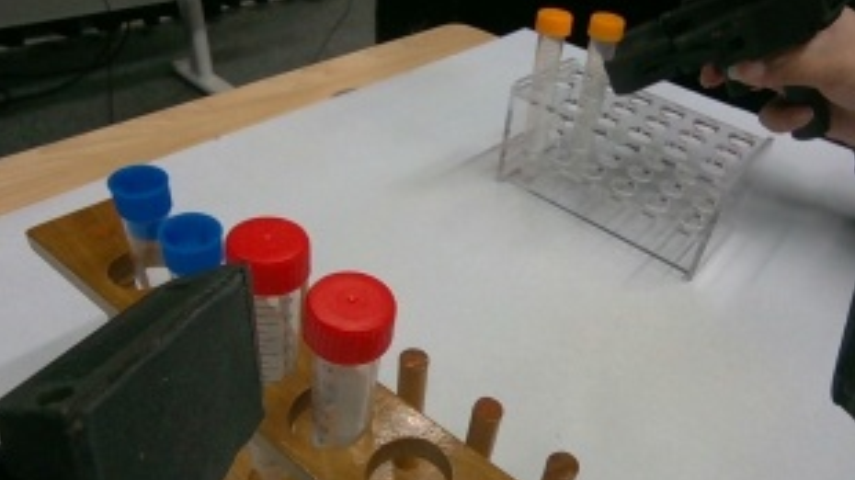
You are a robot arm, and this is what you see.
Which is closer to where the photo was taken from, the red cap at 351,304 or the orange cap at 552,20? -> the red cap
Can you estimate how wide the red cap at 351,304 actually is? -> approx. 2 centimetres
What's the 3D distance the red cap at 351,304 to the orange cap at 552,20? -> approx. 28 centimetres
